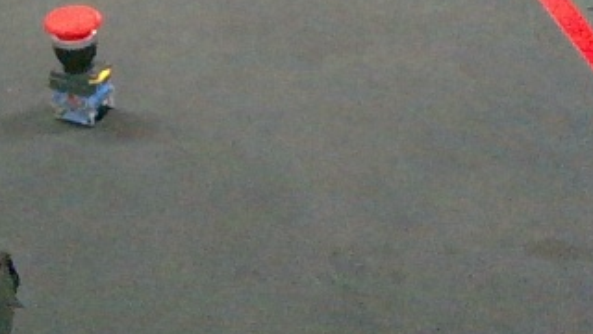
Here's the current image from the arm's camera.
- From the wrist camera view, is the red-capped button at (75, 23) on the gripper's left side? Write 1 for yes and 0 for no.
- 1
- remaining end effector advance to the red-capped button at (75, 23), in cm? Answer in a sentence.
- Counting only the direction the gripper points, the red-capped button at (75, 23) is ahead of the jaw tips by 38.2 cm.
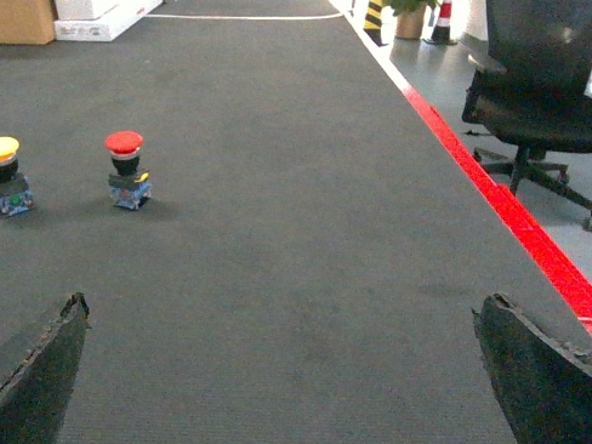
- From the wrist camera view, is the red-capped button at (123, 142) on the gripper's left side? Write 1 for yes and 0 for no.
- 1
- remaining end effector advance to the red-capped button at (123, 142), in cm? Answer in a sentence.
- Counting only the direction the gripper points, the red-capped button at (123, 142) is ahead of the jaw tips by 38.4 cm.
